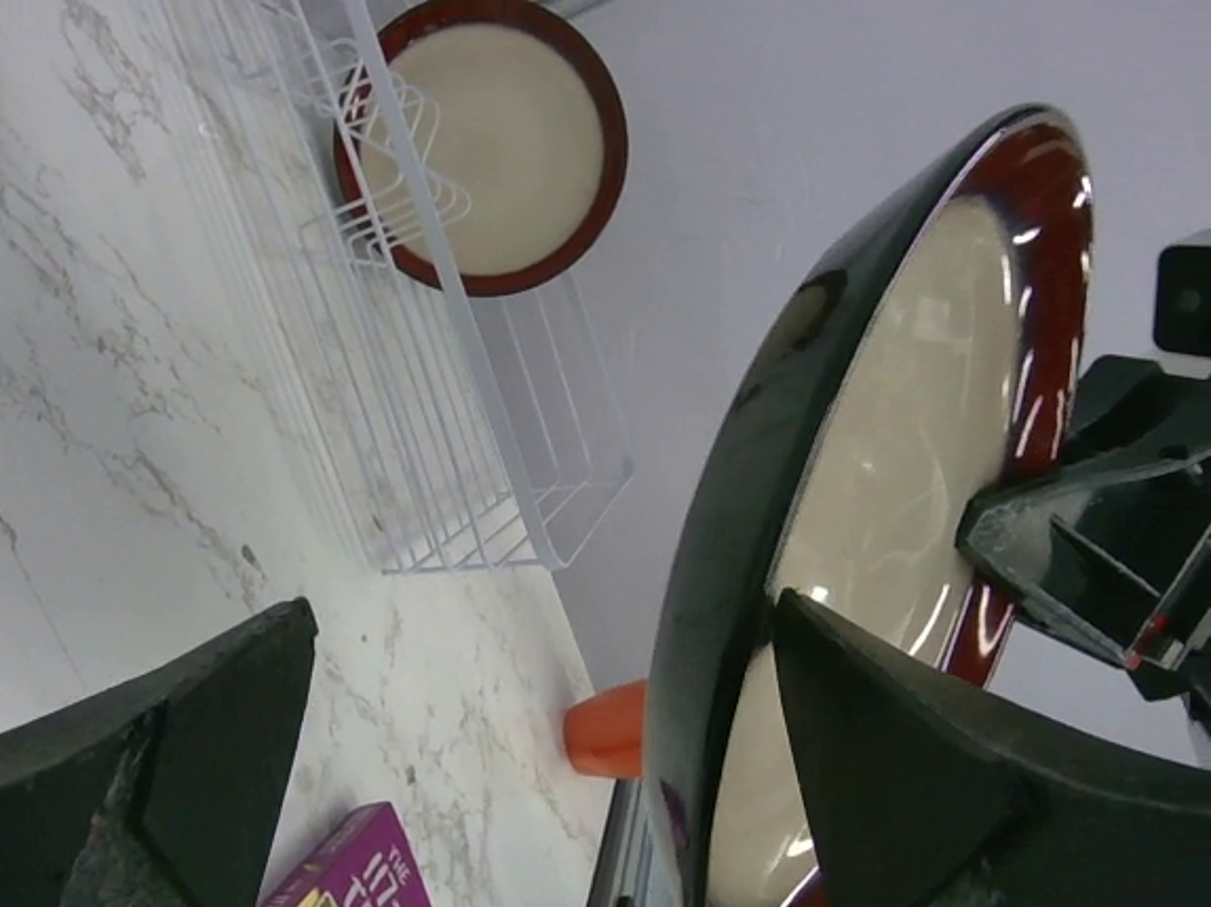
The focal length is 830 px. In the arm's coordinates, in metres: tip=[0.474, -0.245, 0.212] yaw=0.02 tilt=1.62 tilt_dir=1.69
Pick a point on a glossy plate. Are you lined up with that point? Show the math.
Glossy plate: pixel (918, 422)
Spot straight below the gripper: left of the image
Offset right in the image ≈ 0.052 m
Offset up in the image ≈ 0.070 m
Image right, in the arm's axes = (cos(yaw), sin(yaw)) = (cos(0.02), sin(0.02)) = (1.000, 0.020)
Image up, in the arm's axes = (-sin(yaw), cos(yaw)) = (-0.020, 1.000)
Move = offset right × image right + offset up × image up = 0.052 × (1.000, 0.020) + 0.070 × (-0.020, 1.000) = (0.051, 0.071) m
Target = tip + move = (0.474, -0.245) + (0.051, 0.071) = (0.525, -0.174) m
Distance to move = √(0.051² + 0.071²) = 0.087 m
Lined up (within 0.02 m)? 0.087 ≥ 0.02, so no
